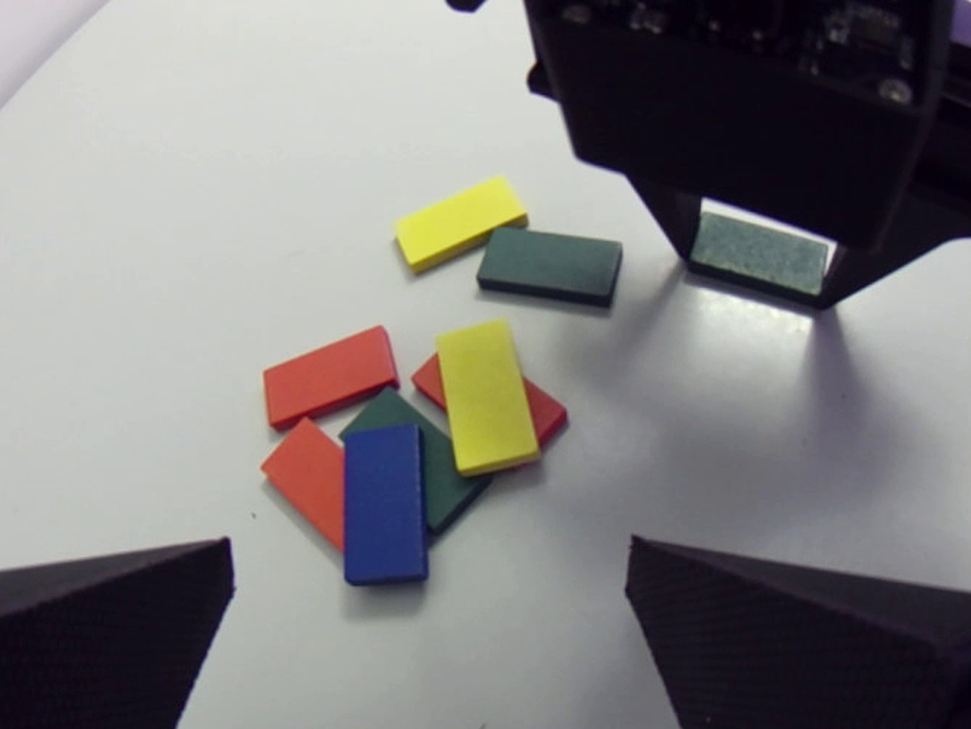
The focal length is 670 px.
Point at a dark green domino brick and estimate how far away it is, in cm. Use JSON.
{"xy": [548, 266], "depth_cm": 19.5}
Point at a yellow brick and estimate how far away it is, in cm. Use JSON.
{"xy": [450, 225], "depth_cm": 21.5}
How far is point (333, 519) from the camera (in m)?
0.176
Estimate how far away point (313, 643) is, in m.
0.166
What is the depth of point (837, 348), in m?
0.161
